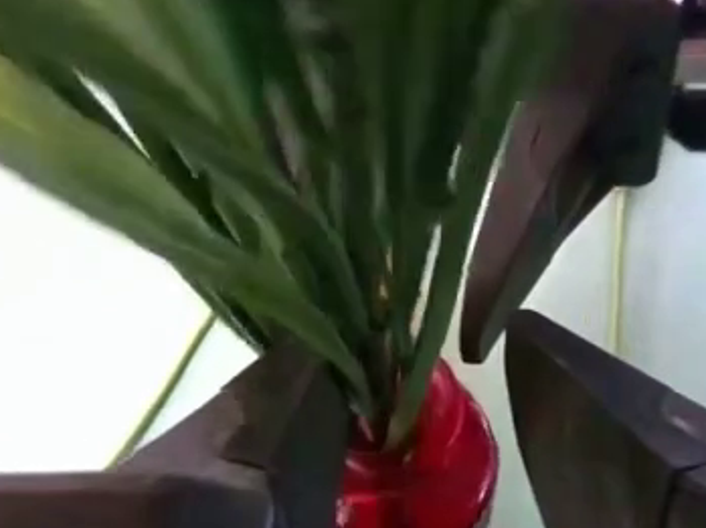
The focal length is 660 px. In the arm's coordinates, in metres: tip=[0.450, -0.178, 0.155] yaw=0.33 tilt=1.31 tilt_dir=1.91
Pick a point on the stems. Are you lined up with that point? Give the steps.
Stems: pixel (381, 264)
Where the gripper would land if lowered vertically: (427, 397)
Gap right in the image ≈ -0.006 m
Gap up in the image ≈ -0.009 m (measured parallel to the ground, though from here the point appears above the landing spot)
Image right, in the arm's axes = (cos(yaw), sin(yaw)) = (cos(0.33), sin(0.33)) = (0.946, 0.324)
Image up, in the arm's axes = (-sin(yaw), cos(yaw)) = (-0.324, 0.946)
Move = gap right × image right + gap up × image up = -0.006 × (0.946, 0.324) + (-0.009) × (-0.324, 0.946) = (-0.003, -0.010) m
Target = tip + move = (0.450, -0.178) + (-0.003, -0.010) = (0.447, -0.188) m
Distance to move = √((-0.003)² + (-0.010)²) = 0.010 m
Lined up (within 0.02 m)? 0.010 < 0.02, so yes
